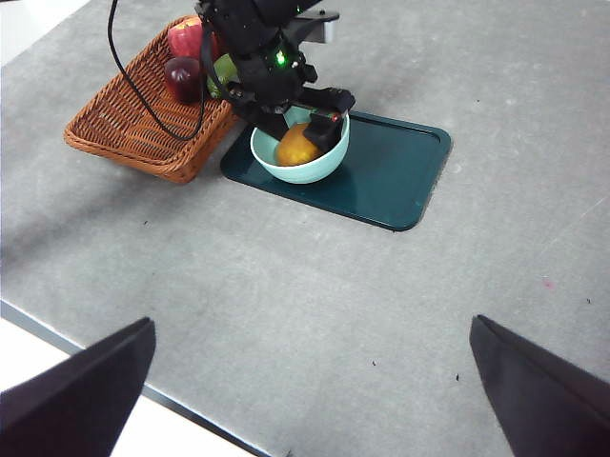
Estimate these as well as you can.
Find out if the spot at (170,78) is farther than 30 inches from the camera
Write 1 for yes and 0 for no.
0

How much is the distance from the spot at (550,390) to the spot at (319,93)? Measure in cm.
Roughly 43.3 centimeters.

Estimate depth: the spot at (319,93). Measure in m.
Roughly 0.478 meters.

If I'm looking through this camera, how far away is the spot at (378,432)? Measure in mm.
Roughly 368 millimeters.

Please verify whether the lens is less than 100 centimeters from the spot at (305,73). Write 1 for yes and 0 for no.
1

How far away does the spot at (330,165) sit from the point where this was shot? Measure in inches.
Roughly 19.3 inches.

